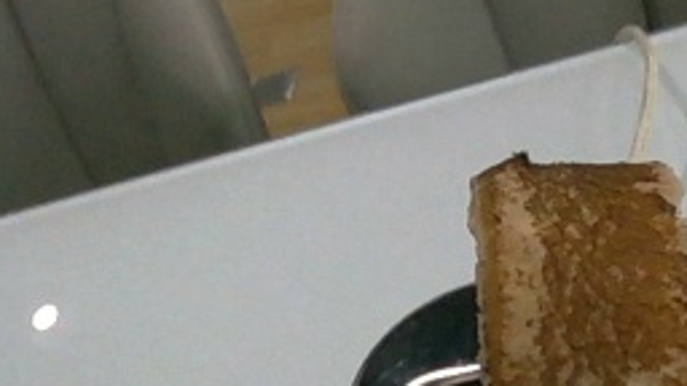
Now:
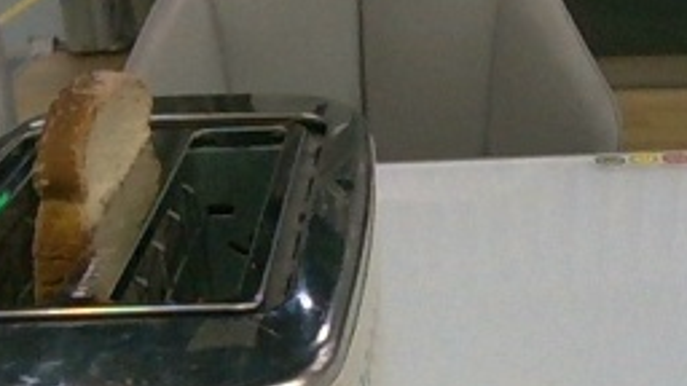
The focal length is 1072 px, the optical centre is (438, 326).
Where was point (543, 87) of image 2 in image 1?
out of view
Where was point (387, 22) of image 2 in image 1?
out of view
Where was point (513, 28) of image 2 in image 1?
out of view
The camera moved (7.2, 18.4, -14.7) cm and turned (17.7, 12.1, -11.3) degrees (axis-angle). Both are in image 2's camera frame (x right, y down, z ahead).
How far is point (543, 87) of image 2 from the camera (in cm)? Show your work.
Match in image 1: out of view, so can't triangulate
Depth by eye ≈ 101.0 cm
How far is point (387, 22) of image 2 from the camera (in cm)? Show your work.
Match in image 1: out of view, so can't triangulate
Depth by eye ≈ 106.0 cm
